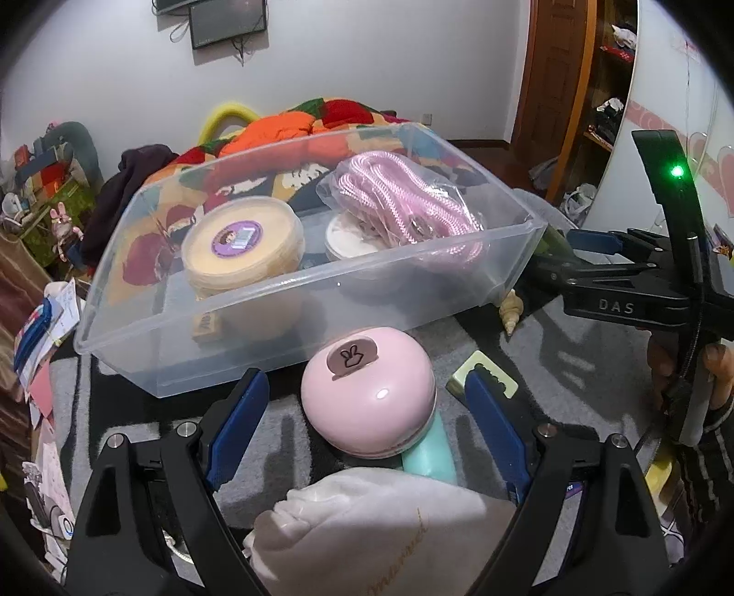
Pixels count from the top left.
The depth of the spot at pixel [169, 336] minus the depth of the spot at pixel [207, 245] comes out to -29 mm.
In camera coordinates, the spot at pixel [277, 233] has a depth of 135 mm.
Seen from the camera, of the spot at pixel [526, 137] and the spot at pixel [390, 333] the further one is the spot at pixel [526, 137].
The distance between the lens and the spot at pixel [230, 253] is 126 mm.
